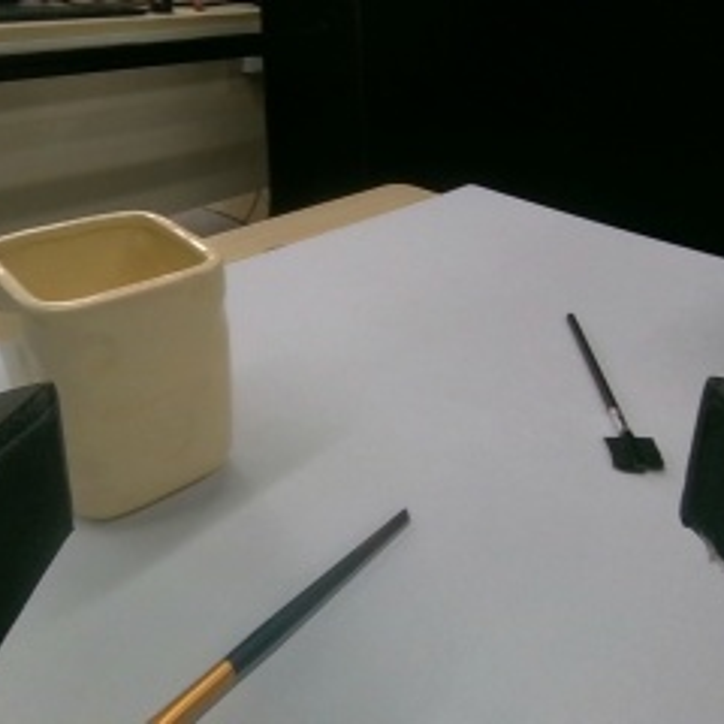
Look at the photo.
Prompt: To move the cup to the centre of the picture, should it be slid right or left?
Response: right

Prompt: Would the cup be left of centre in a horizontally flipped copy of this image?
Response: no

